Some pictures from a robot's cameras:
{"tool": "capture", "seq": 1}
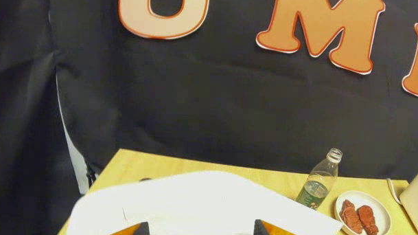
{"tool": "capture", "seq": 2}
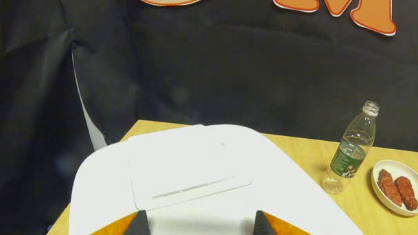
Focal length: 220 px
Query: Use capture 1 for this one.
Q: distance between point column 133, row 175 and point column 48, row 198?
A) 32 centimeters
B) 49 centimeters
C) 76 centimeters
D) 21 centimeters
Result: B
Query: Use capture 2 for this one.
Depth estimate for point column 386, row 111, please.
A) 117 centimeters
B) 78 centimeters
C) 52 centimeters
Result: C
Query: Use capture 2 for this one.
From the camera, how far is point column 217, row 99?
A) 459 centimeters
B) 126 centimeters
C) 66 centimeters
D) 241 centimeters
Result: C
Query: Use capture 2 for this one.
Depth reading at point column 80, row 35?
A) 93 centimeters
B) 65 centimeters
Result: B
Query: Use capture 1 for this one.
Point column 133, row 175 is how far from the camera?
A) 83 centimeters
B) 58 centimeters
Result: B
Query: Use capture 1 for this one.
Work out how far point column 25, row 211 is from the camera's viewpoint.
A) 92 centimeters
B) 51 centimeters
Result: B
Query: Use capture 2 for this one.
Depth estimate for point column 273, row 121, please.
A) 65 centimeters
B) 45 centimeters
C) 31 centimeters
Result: A
